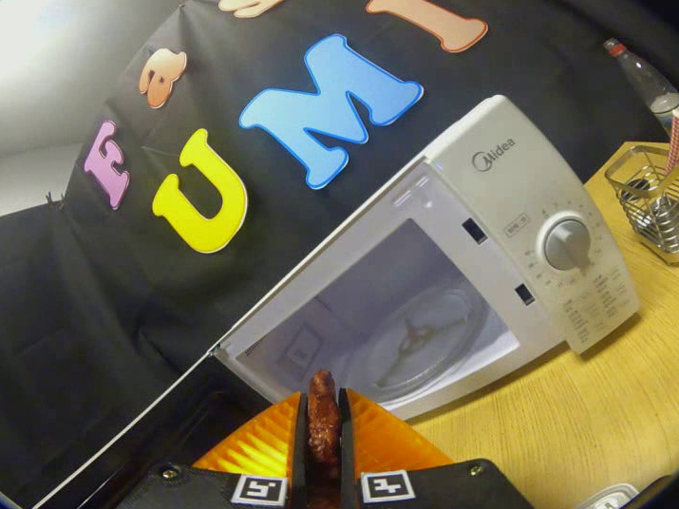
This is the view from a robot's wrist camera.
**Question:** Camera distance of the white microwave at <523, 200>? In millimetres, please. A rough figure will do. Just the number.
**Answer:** 168

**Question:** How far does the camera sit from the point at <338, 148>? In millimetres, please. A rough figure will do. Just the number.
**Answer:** 627

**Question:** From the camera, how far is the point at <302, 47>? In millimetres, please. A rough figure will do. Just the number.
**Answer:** 581

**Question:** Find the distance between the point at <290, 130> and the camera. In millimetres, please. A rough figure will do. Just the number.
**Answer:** 644

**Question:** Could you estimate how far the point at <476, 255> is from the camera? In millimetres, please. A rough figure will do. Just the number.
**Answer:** 190

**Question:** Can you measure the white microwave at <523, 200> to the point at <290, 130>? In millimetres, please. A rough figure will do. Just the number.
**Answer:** 596

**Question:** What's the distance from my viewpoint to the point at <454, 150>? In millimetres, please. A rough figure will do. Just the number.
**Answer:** 169

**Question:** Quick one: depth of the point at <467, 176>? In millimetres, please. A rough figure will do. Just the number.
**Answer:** 172

